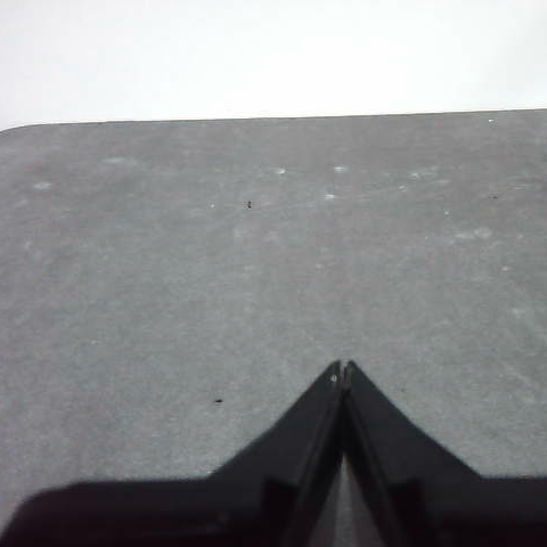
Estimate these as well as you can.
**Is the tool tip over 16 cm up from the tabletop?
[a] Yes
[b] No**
b

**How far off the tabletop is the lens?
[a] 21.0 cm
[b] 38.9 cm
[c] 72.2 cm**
a

